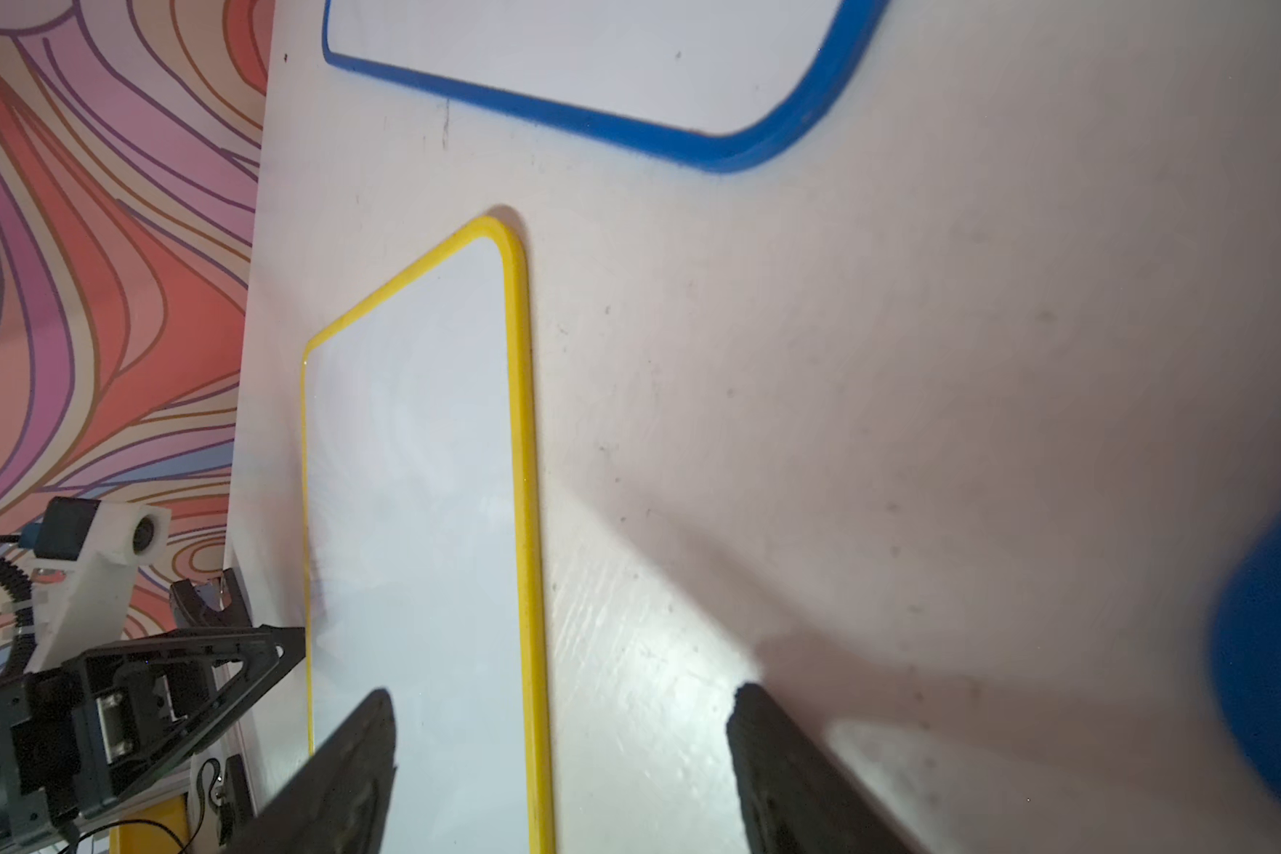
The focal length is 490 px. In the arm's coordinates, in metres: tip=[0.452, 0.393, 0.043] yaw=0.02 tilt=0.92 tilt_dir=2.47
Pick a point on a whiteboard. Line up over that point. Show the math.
Whiteboard: pixel (426, 613)
Where the gripper would land: (658, 674)
Offset right in the image: about -0.110 m
Offset up in the image: about -0.008 m, after correcting for the viewing angle (in raw pixels, the point is above the landing spot)
Image right, in the arm's axes = (cos(yaw), sin(yaw)) = (cos(0.02), sin(0.02)) = (1.000, 0.020)
Image up, in the arm's axes = (-sin(yaw), cos(yaw)) = (-0.020, 1.000)
Move = offset right * image right + offset up * image up = -0.110 * (1.000, 0.020) + (-0.008) * (-0.020, 1.000) = (-0.110, -0.010) m
Target = tip + move = (0.452, 0.393) + (-0.110, -0.010) = (0.342, 0.383) m
Distance to move = sqrt((-0.110)^2 + (-0.010)^2) = 0.110 m
Lined up already (within 0.02 m)? 0.110 >= 0.02, so no
